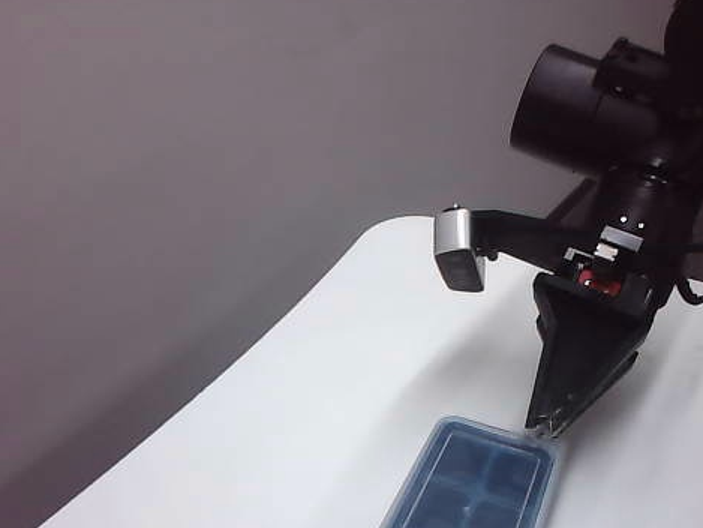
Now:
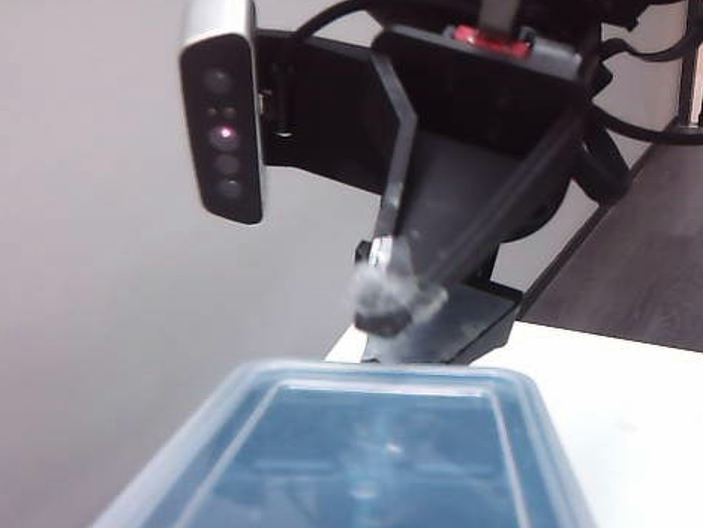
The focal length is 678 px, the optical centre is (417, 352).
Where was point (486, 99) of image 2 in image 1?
moved
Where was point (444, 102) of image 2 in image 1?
moved
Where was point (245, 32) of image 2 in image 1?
moved
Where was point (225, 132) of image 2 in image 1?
moved
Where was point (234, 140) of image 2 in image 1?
moved
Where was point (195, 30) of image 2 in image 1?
moved
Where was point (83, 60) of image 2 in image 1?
out of view
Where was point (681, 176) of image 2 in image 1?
out of view
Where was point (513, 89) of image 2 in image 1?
moved
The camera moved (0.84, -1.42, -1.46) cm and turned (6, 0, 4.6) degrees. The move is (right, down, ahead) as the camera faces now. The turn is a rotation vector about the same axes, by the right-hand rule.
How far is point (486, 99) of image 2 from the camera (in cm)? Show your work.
Match in image 1: it moved, so can't triangulate
Estimated depth: about 18.5 cm
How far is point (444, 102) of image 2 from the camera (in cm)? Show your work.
Match in image 1: it moved, so can't triangulate
Estimated depth: about 18.9 cm
